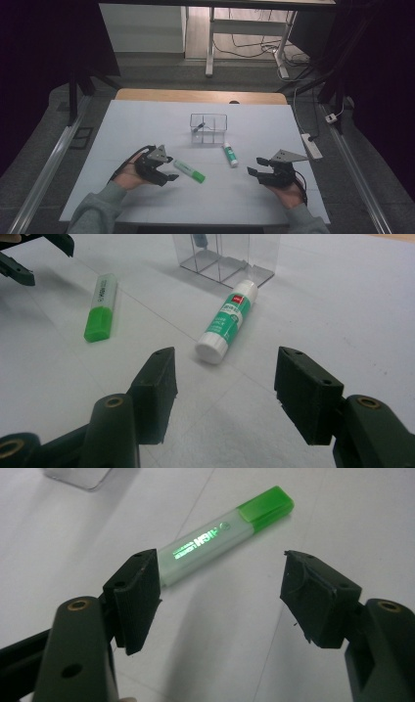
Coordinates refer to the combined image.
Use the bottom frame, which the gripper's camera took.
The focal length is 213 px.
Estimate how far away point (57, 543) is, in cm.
16.7
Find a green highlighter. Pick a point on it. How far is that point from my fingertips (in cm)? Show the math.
Where the fingertips would meet: pixel (217, 575), depth ≈ 10.8 cm
Green highlighter: pixel (225, 536), depth ≈ 15.0 cm
Ahead = object depth - fingertip depth = 15.0 - 10.8 = 4.2 cm
Right of the fingertips ≈ 0.8 cm
Down from the fingertips ≈ -3.0 cm
Total distance = √(ahead² + right² + down²) = √(4.2² + 0.8² + (-3.0)²) = 5.2 cm
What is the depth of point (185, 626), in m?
0.14
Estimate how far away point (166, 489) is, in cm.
18.2
